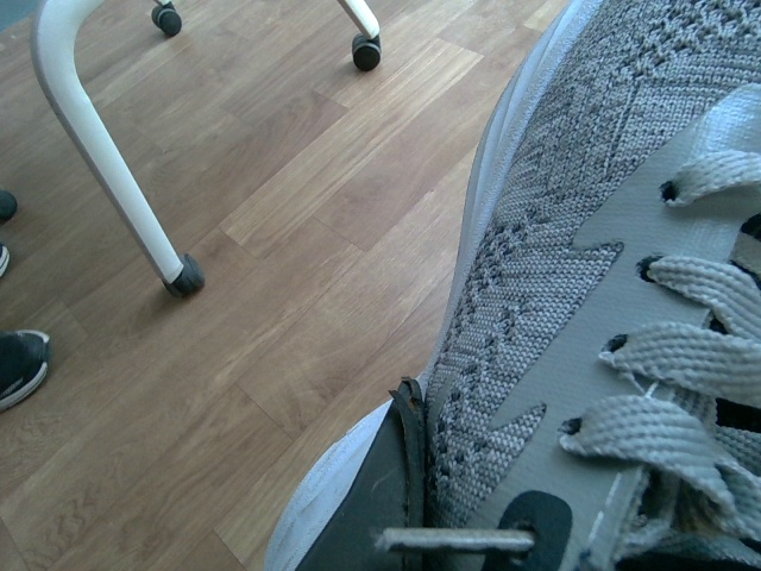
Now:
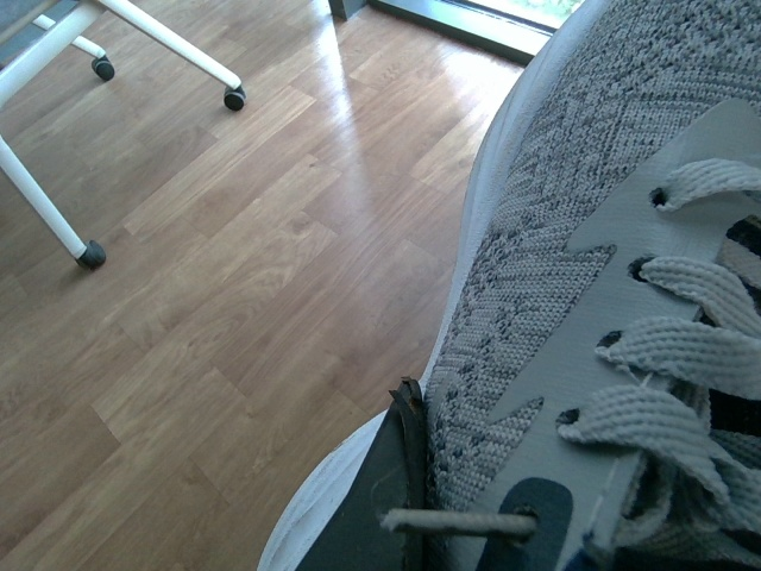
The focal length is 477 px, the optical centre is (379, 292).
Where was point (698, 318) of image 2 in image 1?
on the gripper
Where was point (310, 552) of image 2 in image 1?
on the gripper
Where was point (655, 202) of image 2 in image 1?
on the gripper
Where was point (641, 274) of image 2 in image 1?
on the gripper
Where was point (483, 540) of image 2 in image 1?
on the gripper
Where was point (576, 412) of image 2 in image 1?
on the gripper
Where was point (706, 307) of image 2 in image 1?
on the gripper
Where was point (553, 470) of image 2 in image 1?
on the gripper
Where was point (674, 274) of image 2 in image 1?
on the gripper
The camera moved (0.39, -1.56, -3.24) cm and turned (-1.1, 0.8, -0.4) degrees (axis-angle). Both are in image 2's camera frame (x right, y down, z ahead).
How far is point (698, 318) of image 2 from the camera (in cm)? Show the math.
Same point in image 1: it moves with the camera, so can't triangulate
Depth ≈ 6.8 cm
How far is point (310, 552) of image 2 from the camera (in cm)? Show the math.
Same point in image 1: it moves with the camera, so can't triangulate
Depth ≈ 6.1 cm
